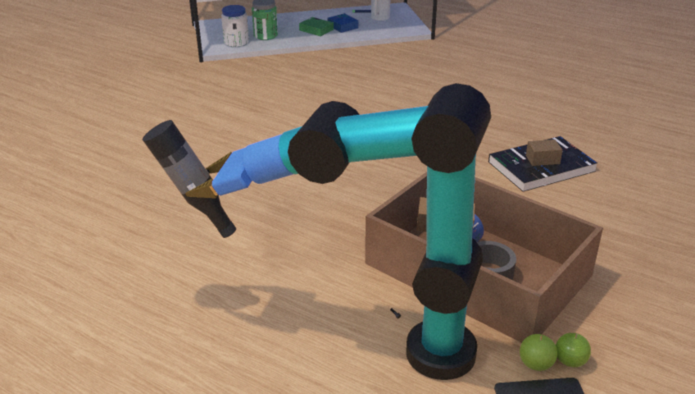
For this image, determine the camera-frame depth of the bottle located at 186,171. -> 131 centimetres, roughly.
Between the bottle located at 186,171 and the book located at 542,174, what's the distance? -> I get 90 centimetres.
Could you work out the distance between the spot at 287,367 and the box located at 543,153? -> ~86 centimetres
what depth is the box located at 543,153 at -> The camera is 184 centimetres from the box located at 543,153.
